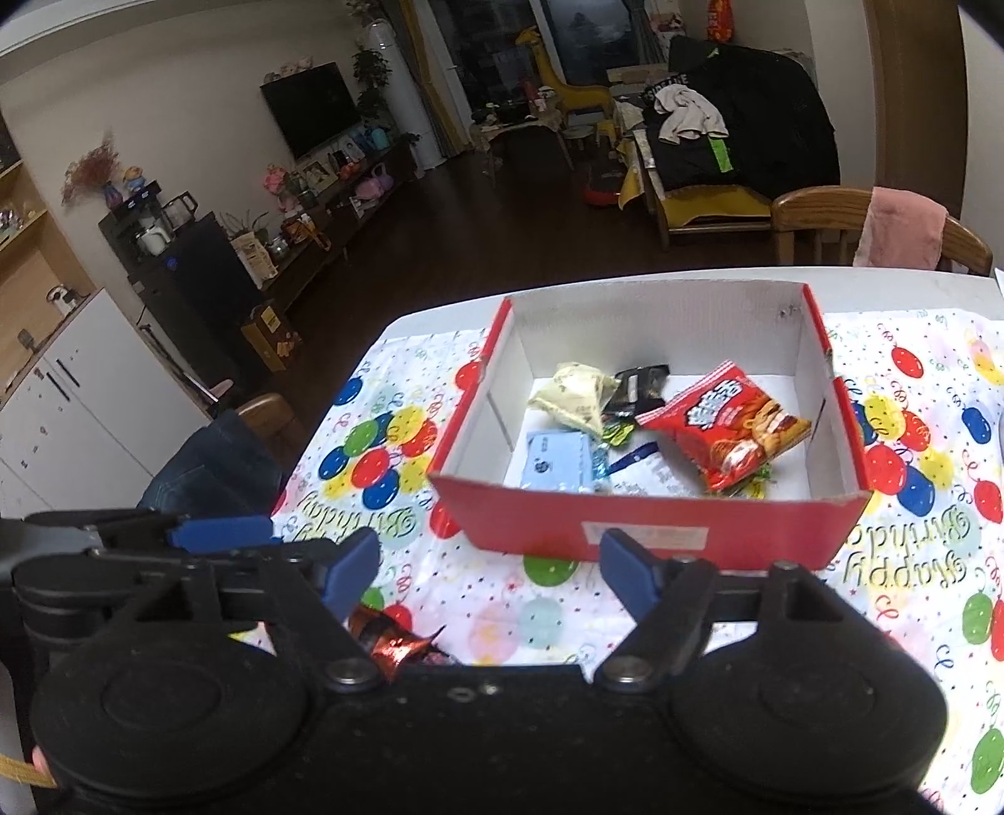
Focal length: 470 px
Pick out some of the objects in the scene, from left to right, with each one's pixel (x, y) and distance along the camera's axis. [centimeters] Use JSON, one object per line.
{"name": "white cabinet", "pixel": [100, 358], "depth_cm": 136.5}
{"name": "wooden chair", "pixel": [270, 416], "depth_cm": 64.8}
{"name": "flat screen television", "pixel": [311, 107], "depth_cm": 290.0}
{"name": "shiny orange wrapper", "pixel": [389, 644], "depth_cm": 28.9}
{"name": "cream snack packet", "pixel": [576, 396], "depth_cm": 39.8}
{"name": "black snack packet", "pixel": [639, 391], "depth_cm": 38.9}
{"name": "white and blue packet", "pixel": [644, 471], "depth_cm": 35.7}
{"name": "red snack bag", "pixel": [724, 422], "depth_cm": 30.9}
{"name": "red and white box", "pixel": [774, 331], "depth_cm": 35.8}
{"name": "black jacket", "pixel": [781, 140], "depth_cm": 128.4}
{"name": "wooden chair", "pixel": [843, 209], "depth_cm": 56.1}

